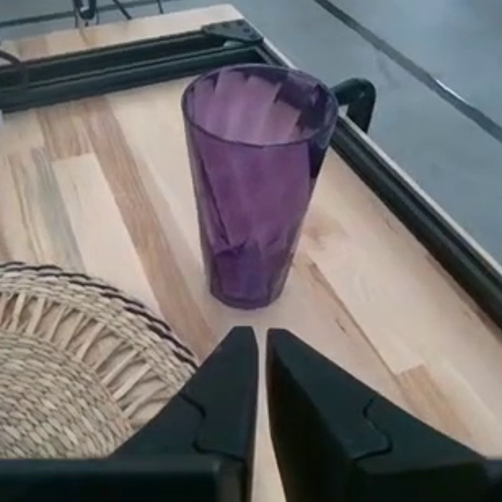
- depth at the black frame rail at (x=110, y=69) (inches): 24
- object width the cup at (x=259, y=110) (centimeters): 7
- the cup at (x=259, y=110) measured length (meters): 0.15
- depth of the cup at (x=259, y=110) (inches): 13
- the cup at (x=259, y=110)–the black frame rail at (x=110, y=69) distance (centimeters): 34
